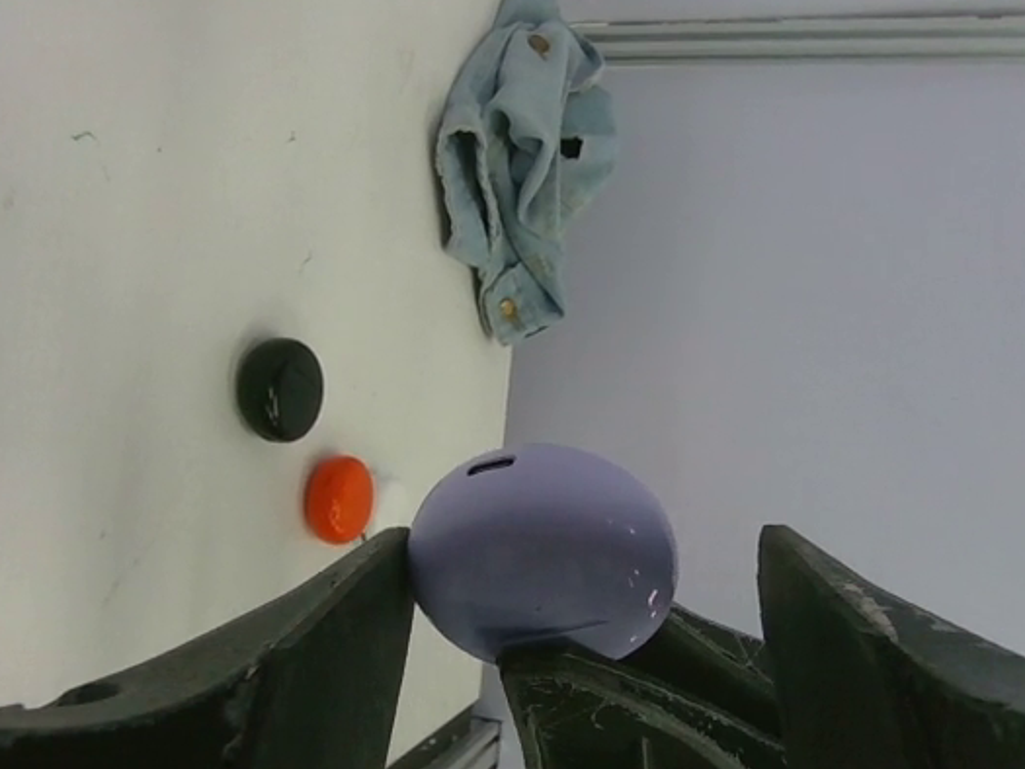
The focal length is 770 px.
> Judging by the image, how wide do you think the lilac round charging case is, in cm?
4.6cm.
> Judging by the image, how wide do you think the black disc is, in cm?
4.2cm.
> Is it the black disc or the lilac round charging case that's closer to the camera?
The lilac round charging case.
